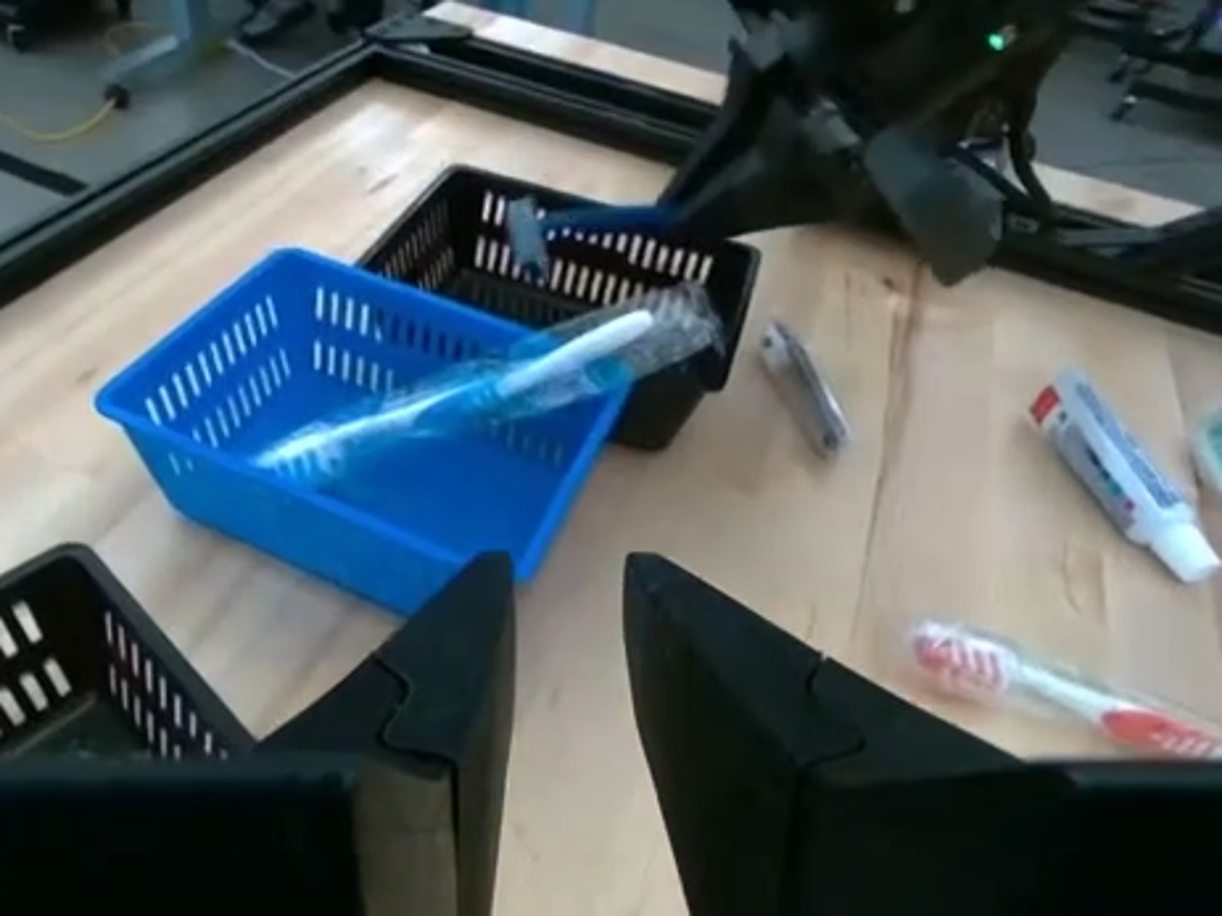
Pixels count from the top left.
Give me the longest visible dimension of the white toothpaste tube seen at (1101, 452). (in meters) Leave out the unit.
0.099

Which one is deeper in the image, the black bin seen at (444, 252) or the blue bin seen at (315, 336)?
black bin

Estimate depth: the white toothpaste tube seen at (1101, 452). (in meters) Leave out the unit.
0.368

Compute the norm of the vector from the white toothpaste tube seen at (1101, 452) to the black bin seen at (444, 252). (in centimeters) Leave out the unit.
30.9

